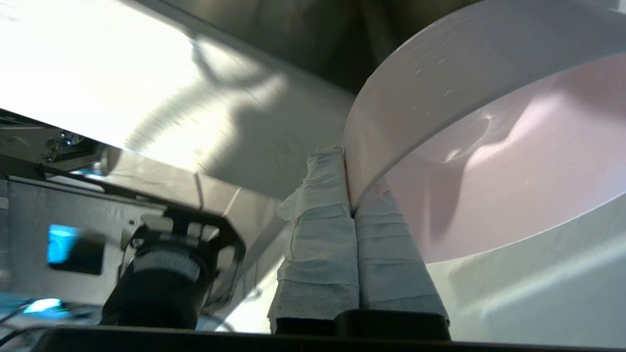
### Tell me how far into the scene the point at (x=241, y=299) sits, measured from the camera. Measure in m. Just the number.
0.418

